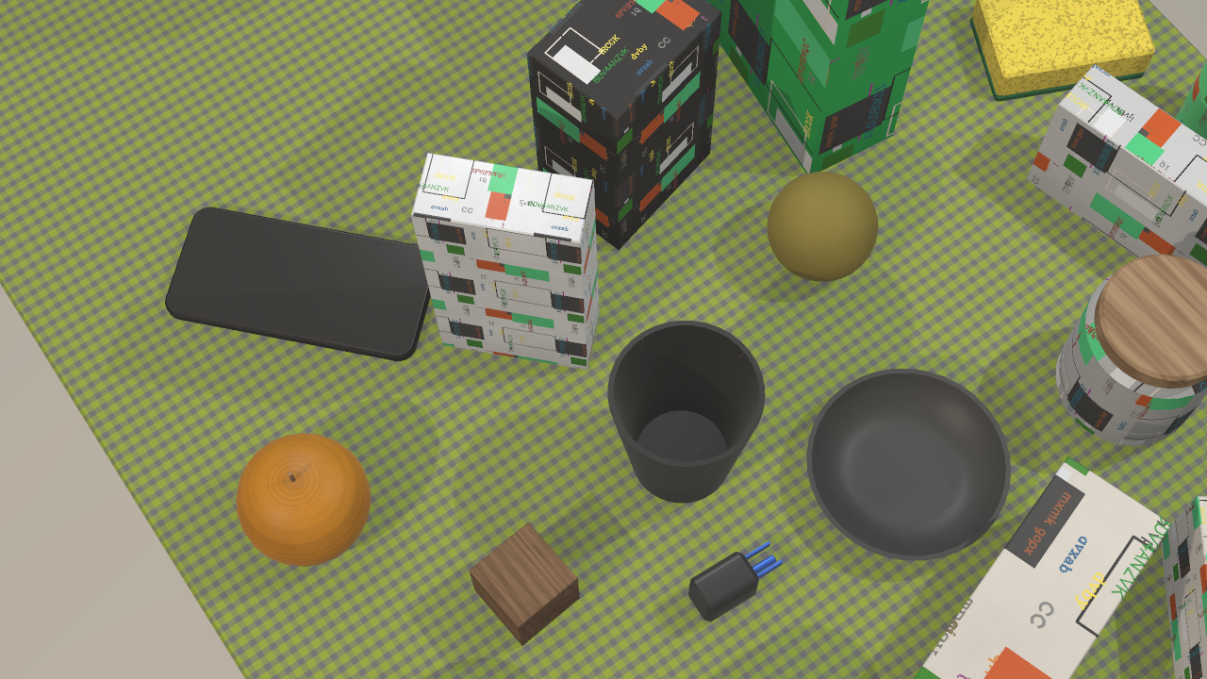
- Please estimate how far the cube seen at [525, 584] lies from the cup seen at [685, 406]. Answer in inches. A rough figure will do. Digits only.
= 6
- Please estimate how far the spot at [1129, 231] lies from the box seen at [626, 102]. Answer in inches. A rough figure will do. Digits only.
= 13
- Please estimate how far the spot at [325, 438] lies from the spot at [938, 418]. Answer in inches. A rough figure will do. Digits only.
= 14
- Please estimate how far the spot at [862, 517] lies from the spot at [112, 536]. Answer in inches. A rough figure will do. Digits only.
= 38
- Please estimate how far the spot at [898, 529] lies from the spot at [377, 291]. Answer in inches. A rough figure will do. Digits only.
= 14
